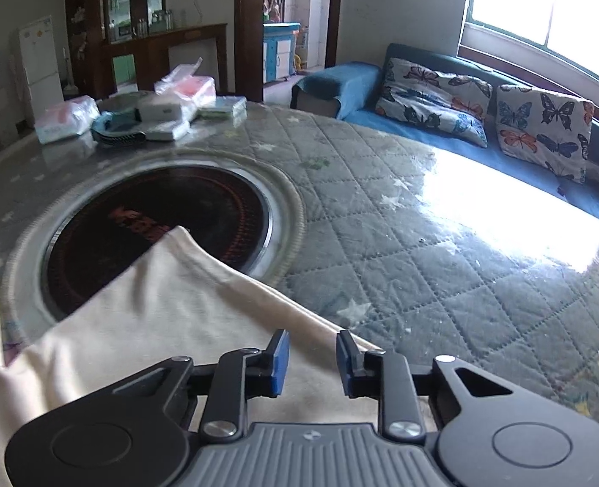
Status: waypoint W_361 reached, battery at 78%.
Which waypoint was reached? W_361
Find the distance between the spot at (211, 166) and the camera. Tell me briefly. Roughly 35.4 cm.
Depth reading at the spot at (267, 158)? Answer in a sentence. That's 36.7 cm.
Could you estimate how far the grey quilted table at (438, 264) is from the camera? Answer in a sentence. It's about 24.1 cm away.
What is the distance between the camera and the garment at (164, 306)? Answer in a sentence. I'd say 20.0 cm.
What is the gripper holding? Nothing, its jaws are open
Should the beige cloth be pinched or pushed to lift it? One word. Pinched
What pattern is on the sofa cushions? The cushions have a butterfly pattern on a white background.
